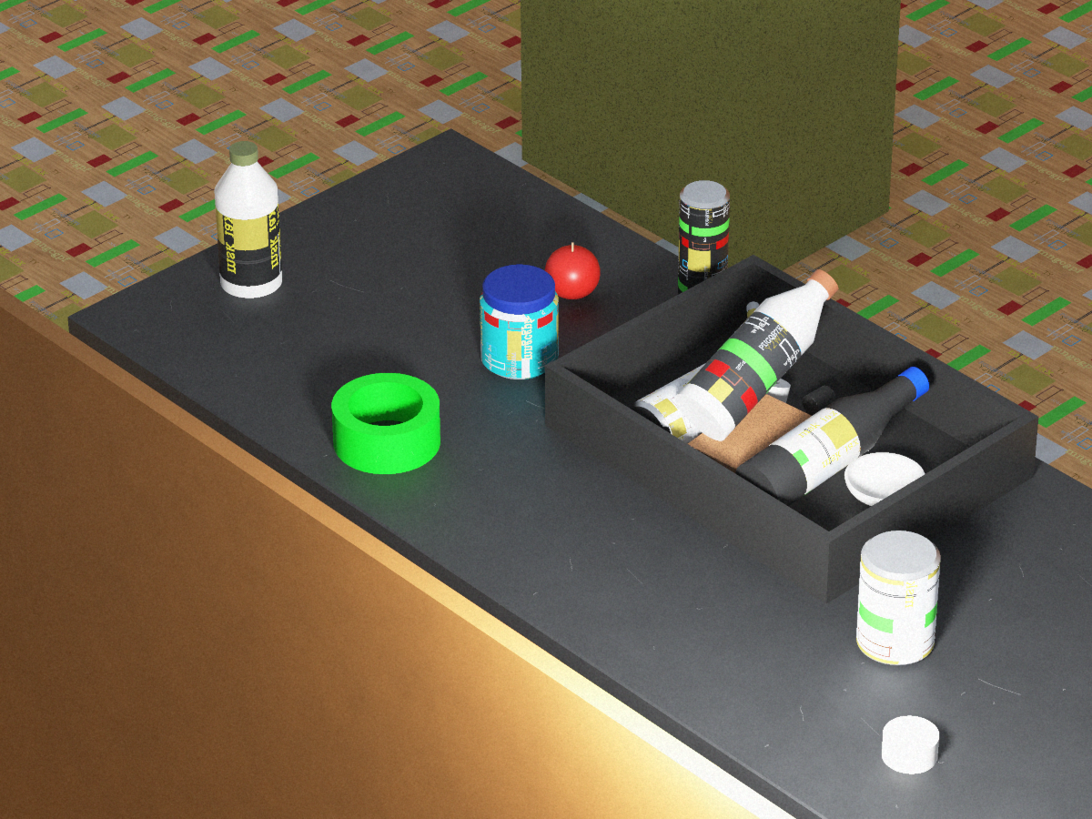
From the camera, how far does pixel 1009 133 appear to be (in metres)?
6.145

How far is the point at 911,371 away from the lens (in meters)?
3.828

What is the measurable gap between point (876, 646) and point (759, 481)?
228 mm

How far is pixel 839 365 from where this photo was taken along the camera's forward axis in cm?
397.6

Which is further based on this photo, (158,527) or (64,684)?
(64,684)

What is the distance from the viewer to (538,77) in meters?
5.958

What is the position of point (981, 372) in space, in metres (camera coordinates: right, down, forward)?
(0.641, -0.054, 5.602)

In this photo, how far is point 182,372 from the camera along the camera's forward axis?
3.988 metres

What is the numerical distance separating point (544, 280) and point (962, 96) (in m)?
2.420

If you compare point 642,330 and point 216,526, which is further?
point 642,330

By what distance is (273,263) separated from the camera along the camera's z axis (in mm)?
4090

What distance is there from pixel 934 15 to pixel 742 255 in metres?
0.892

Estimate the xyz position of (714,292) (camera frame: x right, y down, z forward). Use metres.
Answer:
(0.177, -0.123, 3.990)

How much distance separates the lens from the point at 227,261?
13.392 ft

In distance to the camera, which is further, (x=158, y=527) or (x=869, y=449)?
(x=869, y=449)

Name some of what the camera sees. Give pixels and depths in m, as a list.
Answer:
- bowl (880, 476): 3.821 m

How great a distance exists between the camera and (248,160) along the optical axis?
4.022 m

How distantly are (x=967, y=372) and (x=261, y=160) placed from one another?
1.229 m
